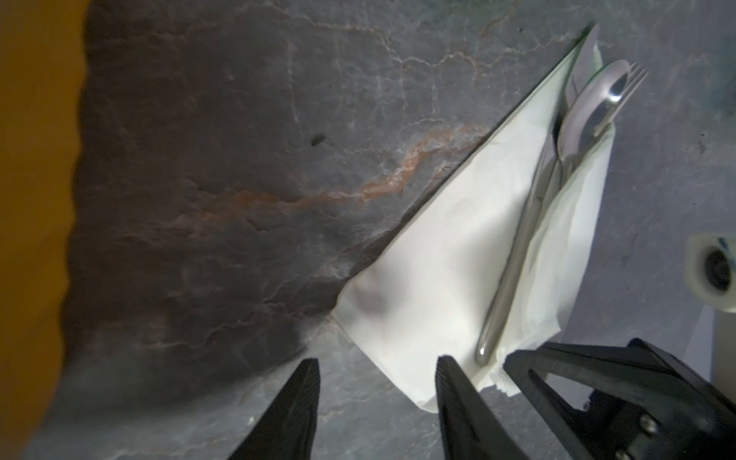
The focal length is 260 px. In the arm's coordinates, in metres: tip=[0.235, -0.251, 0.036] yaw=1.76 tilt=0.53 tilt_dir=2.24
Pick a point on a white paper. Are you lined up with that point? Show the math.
White paper: pixel (410, 310)
Spot straight below the gripper: (346, 341)
Gap right in the image ≈ 0.032 m
Gap up in the image ≈ 0.006 m
Image right, in the arm's axes = (cos(yaw), sin(yaw)) = (cos(1.76), sin(1.76)) = (-0.188, 0.982)
Image up, in the arm's axes = (-sin(yaw), cos(yaw)) = (-0.982, -0.188)
Move = gap right · image right + gap up · image up = 0.032 · (-0.188, 0.982) + 0.006 · (-0.982, -0.188) = (-0.012, 0.030) m
Target = tip + move = (0.235, -0.251) + (-0.012, 0.030) = (0.223, -0.221) m
Distance to move = √((-0.012)² + 0.030²) = 0.032 m
Lined up (within 0.02 m)? 0.032 ≥ 0.02, so no
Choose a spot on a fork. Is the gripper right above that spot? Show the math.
Fork: pixel (637, 74)
Spot straight below the gripper: (346, 341)
Gap right in the image ≈ 0.207 m
Gap up in the image ≈ 0.124 m
Image right, in the arm's axes = (cos(yaw), sin(yaw)) = (cos(1.76), sin(1.76)) = (-0.188, 0.982)
Image up, in the arm's axes = (-sin(yaw), cos(yaw)) = (-0.982, -0.188)
Move = gap right · image right + gap up · image up = 0.207 · (-0.188, 0.982) + 0.124 · (-0.982, -0.188) = (-0.161, 0.180) m
Target = tip + move = (0.235, -0.251) + (-0.161, 0.180) = (0.074, -0.071) m
Distance to move = √((-0.161)² + 0.180²) = 0.241 m
Lined up (within 0.02 m)? 0.241 ≥ 0.02, so no
